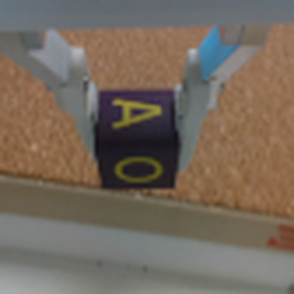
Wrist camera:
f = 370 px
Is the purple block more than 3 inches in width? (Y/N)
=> N
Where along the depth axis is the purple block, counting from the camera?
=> 7.1 inches from the camera.
